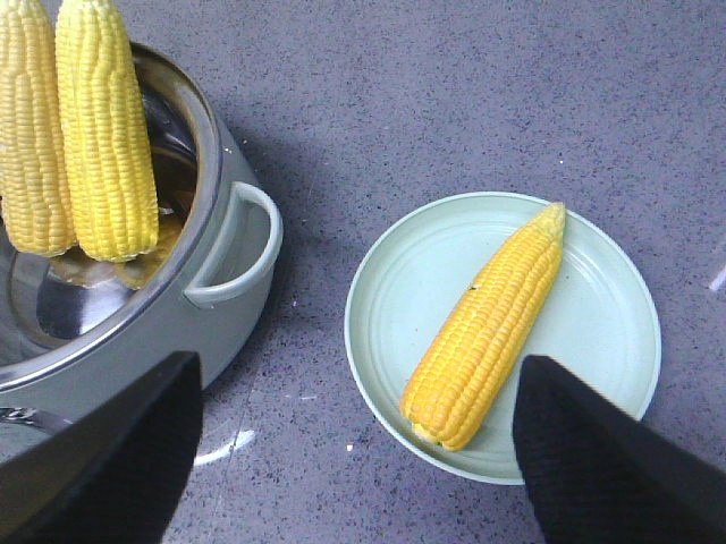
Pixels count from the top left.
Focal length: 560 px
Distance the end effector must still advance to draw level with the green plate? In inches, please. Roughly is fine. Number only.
9
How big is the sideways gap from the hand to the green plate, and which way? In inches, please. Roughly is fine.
6 to the right
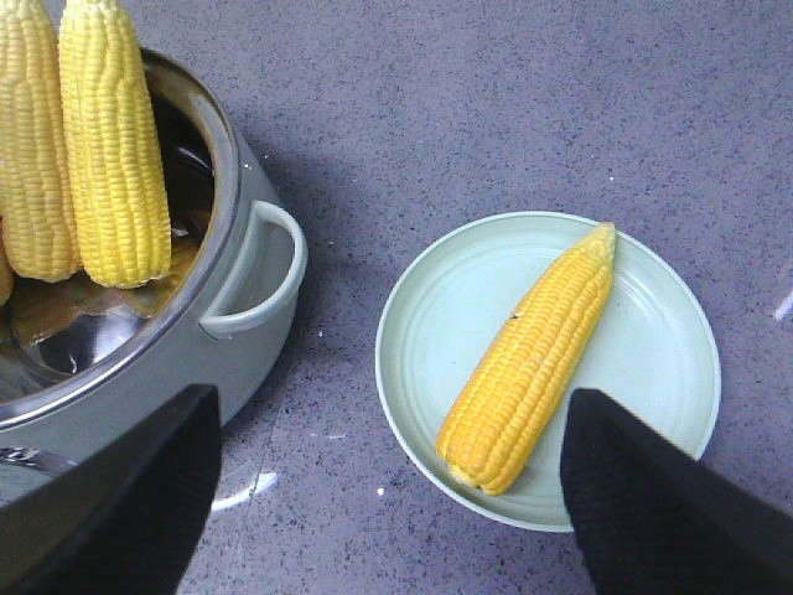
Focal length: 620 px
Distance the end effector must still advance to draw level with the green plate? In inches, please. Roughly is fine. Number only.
9
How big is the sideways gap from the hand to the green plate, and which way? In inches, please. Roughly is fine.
6 to the right
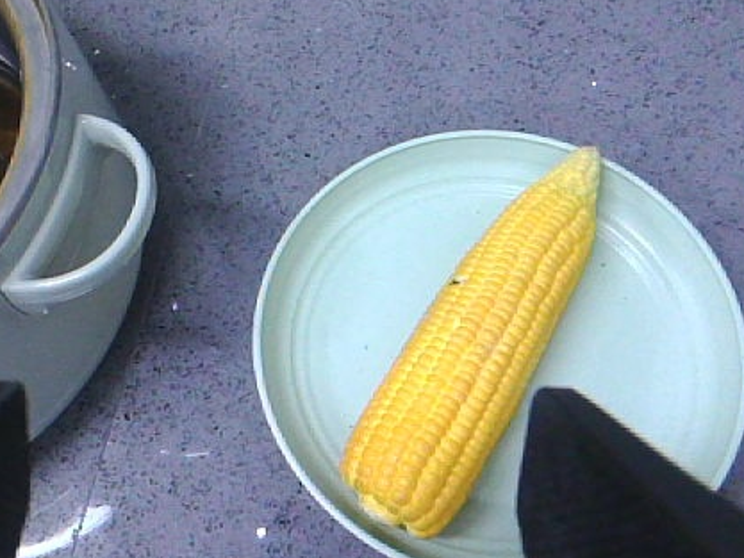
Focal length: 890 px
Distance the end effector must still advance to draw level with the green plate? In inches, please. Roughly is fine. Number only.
9
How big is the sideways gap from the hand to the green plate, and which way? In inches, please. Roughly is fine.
6 to the right
